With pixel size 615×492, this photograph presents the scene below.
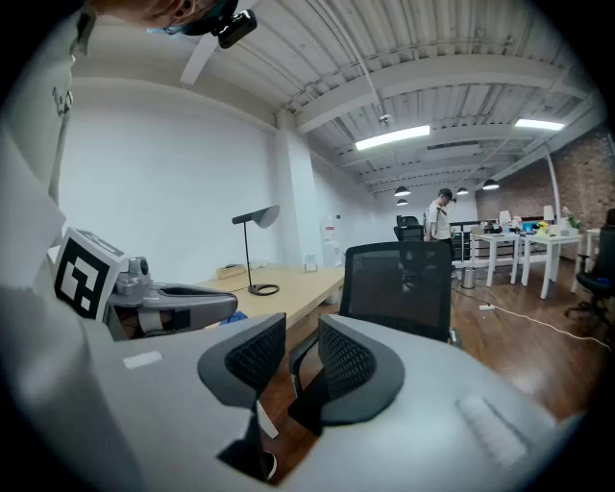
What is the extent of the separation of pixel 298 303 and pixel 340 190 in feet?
10.888

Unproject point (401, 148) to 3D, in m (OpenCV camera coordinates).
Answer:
(2.037, -2.052, 2.452)

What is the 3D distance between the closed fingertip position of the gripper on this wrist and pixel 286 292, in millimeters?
721

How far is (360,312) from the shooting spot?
623 millimetres

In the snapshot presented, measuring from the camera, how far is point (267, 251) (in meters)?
1.695

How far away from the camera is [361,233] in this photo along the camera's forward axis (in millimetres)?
4337

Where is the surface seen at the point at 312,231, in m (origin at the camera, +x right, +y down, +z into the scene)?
(0.092, -0.180, 2.004)

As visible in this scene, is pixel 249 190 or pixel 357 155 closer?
pixel 249 190

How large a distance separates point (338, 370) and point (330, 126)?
121.39 inches

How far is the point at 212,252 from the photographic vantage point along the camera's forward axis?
1201 mm

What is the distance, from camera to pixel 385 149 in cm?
263.7

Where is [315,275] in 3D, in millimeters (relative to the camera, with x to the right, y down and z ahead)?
(70, 231, 1052)

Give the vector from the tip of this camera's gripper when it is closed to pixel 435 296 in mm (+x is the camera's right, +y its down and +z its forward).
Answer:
(510, 151, 328)

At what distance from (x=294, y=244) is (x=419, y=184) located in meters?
4.884

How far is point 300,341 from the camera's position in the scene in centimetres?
131.5

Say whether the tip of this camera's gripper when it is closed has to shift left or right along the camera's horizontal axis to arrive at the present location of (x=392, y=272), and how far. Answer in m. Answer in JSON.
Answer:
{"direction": "right", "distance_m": 0.391}

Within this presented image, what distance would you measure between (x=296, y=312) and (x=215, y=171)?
1.467 m

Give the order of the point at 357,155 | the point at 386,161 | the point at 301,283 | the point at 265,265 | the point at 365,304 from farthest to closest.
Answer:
1. the point at 386,161
2. the point at 357,155
3. the point at 265,265
4. the point at 301,283
5. the point at 365,304

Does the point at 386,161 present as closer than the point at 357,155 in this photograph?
No

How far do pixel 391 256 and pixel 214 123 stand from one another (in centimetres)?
199.4

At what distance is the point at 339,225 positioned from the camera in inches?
128.56

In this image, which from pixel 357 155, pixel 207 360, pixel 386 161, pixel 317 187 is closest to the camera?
pixel 207 360

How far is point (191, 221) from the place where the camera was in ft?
3.474

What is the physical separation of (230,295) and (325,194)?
2.917 m

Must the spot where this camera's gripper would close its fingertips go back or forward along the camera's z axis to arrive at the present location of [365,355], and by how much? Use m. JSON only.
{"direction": "back", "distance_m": 0.047}

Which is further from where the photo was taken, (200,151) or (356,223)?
(356,223)

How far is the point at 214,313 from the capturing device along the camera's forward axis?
0.136m
